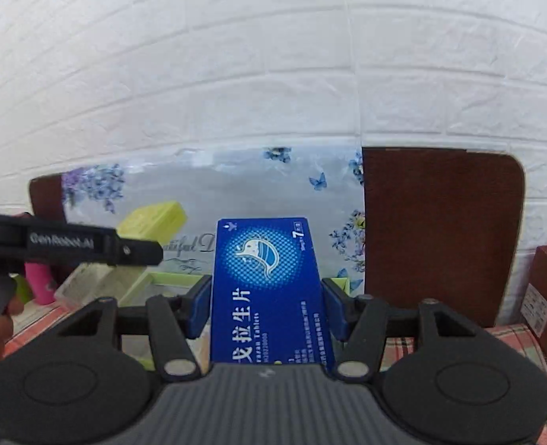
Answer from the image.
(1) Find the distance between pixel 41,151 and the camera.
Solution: The depth is 44.3 centimetres.
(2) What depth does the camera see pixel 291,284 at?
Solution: It's 12.9 centimetres away.
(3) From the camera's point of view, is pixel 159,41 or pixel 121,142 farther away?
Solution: Pixel 121,142 lies farther out.
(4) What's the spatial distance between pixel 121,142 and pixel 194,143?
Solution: Around 12.9 centimetres, point to point.
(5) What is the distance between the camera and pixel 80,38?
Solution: That's 34.3 centimetres.
